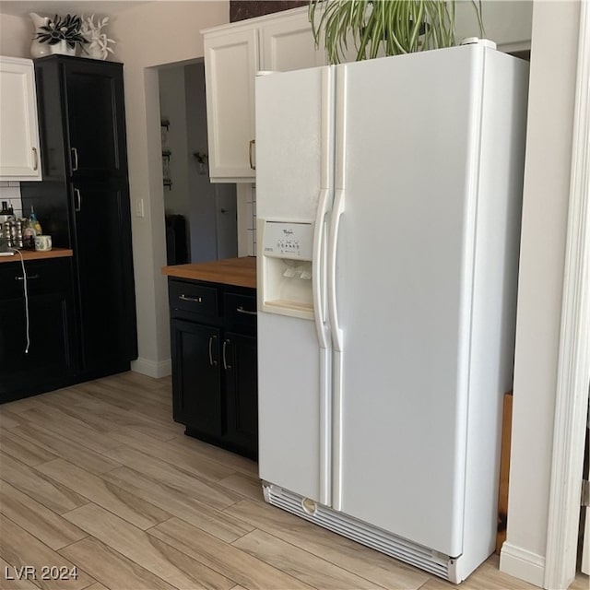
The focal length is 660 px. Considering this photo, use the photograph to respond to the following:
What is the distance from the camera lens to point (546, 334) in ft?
6.93

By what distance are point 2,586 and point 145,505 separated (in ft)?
2.17

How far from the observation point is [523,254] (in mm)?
2133

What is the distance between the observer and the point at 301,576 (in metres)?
2.27

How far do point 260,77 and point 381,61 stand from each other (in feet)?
1.72

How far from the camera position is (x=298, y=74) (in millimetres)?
2312

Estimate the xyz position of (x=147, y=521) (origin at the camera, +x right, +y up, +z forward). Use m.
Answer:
(-0.60, -0.92, 2.65)

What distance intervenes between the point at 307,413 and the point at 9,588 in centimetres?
118

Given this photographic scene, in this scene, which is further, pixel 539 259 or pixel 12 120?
pixel 12 120

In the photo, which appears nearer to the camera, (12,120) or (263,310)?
(263,310)

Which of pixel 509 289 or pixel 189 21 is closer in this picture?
pixel 509 289

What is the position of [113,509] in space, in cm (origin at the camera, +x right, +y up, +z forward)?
(-76, -90, 276)

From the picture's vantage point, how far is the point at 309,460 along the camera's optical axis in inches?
99.8

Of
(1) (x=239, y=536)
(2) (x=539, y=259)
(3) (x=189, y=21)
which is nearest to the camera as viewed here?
(2) (x=539, y=259)

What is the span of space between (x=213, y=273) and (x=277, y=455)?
0.98 metres

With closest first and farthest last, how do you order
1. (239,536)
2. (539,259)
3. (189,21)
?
(539,259)
(239,536)
(189,21)

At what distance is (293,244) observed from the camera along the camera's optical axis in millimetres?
2410

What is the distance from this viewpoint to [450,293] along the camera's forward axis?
2.05 m

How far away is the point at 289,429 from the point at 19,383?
2.23m

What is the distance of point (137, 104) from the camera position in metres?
4.31

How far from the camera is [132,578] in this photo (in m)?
2.28

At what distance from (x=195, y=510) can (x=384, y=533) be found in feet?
2.71

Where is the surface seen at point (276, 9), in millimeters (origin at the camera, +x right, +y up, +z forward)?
(-96, 1443, 3320)
